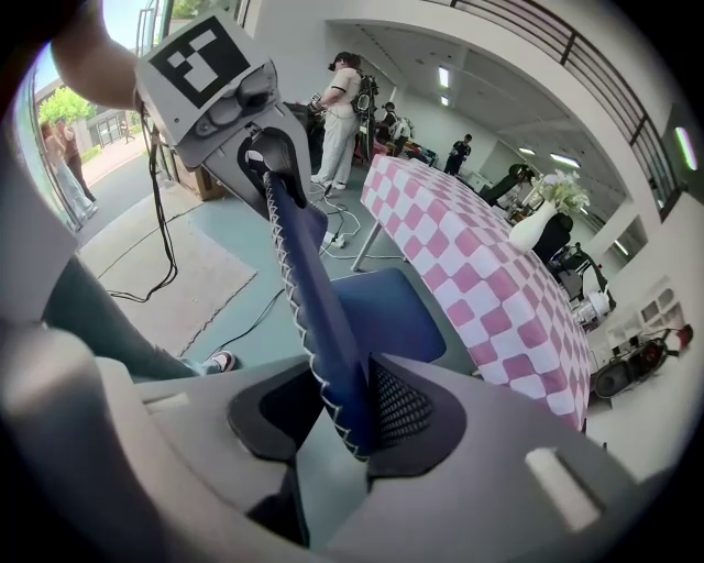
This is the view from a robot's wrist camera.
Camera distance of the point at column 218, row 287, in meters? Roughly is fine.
Its depth is about 0.84 meters.
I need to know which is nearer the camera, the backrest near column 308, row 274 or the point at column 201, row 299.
That's the backrest near column 308, row 274.
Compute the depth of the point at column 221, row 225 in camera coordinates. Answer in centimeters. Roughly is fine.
Depth: 112 centimeters.
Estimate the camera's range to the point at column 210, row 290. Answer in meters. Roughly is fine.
Its depth is about 0.81 meters.
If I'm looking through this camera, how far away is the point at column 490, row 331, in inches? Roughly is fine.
About 14 inches.
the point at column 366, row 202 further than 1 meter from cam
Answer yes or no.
no
